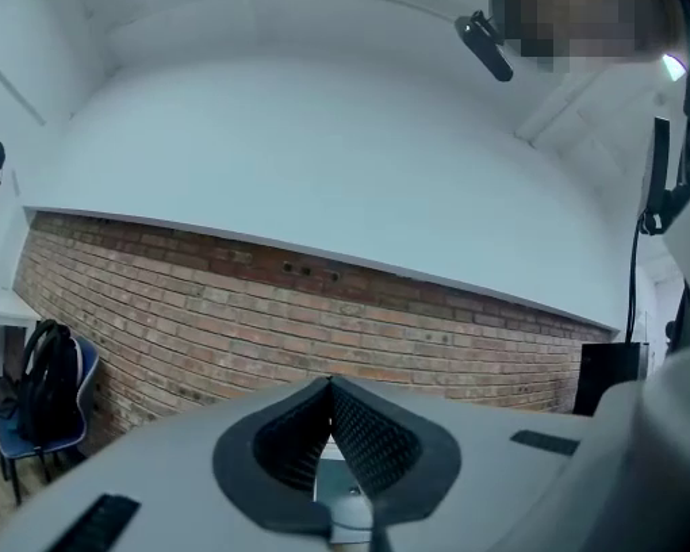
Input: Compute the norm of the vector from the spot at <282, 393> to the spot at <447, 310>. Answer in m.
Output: 0.964 m.
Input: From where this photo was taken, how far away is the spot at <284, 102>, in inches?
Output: 33.8 in.
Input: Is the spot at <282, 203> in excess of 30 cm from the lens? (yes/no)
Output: Yes.
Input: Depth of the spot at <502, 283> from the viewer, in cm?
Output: 84.9 cm.
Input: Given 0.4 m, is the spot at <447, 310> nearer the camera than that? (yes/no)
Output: No.
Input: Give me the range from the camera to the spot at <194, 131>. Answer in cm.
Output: 72.3 cm.
